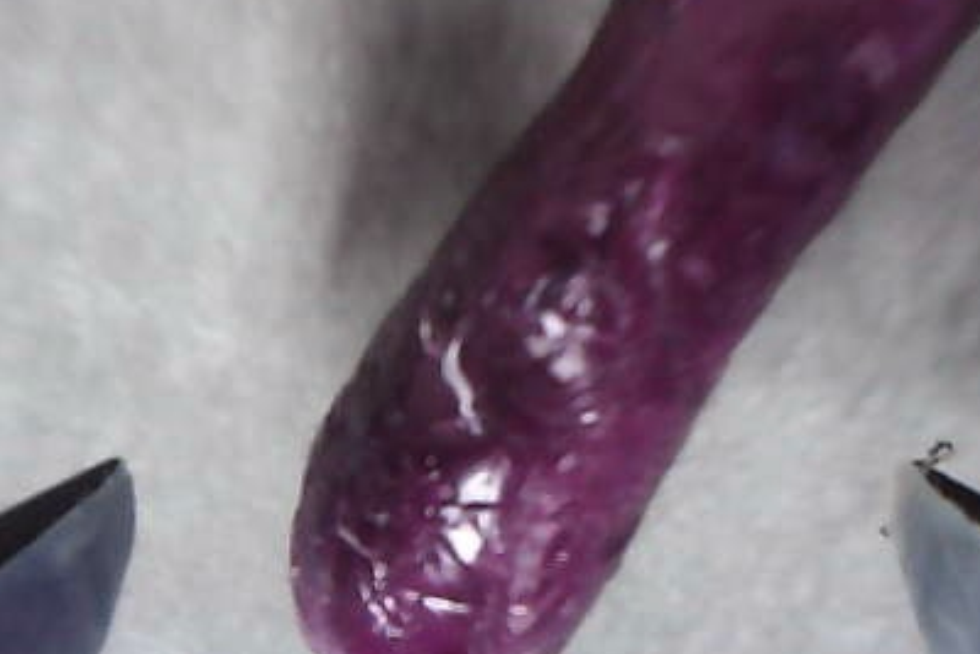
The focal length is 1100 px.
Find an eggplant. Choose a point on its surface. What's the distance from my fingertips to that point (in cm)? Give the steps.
Where the fingertips would meet: pixel (525, 488), depth ≈ 13.4 cm
Eggplant: pixel (498, 439), depth ≈ 11.9 cm
Forward = object depth - fingertip depth = 11.9 - 13.4 = -1.5 cm
Right of the fingertips ≈ -0.3 cm
Down from the fingertips ≈ -0.8 cm
Distance = √(forward² + right² + down²) = √((-1.5)² + (-0.3)² + (-0.8)²) = 1.7 cm
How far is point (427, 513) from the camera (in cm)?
12.1
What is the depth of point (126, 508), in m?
0.112
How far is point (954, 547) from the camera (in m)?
0.102
